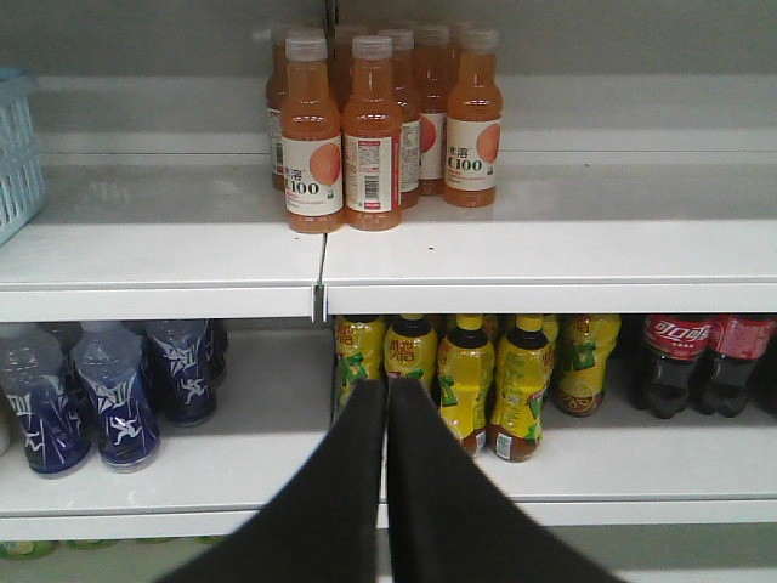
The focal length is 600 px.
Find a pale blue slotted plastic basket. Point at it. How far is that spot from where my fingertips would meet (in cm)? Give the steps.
Where the fingertips would meet: pixel (388, 424), depth: about 12.0 cm
Pale blue slotted plastic basket: pixel (22, 194), depth: about 64.5 cm
Forward = object depth - fingertip depth = 64.5 - 12.0 = 52.5 cm
Right of the fingertips: about -38.8 cm
Down from the fingertips: about -11.4 cm
Distance = sqrt(forward^2 + right^2 + down^2) = sqrt(52.5^2 + (-38.8)^2 + (-11.4)^2) = 66.3 cm
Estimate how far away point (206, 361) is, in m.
0.81
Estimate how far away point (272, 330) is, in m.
1.01
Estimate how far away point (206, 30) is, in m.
0.78
